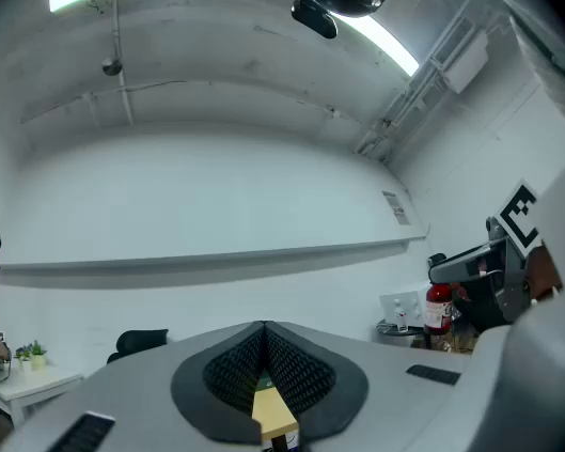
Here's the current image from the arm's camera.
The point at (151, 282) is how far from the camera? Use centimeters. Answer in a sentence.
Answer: From the viewpoint of this photo, the point at (151, 282) is 81.0 centimeters away.
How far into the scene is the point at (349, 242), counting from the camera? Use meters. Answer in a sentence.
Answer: Relative to the camera, the point at (349, 242) sits at a depth of 1.422 meters.
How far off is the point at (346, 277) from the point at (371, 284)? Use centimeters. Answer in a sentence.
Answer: The distance of the point at (371, 284) from the point at (346, 277) is about 34.6 centimeters.
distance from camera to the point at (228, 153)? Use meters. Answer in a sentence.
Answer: The z-distance from the camera to the point at (228, 153) is 1.434 meters.
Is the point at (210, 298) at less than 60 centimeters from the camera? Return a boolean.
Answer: false
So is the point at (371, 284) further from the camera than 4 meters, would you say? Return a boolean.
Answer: false
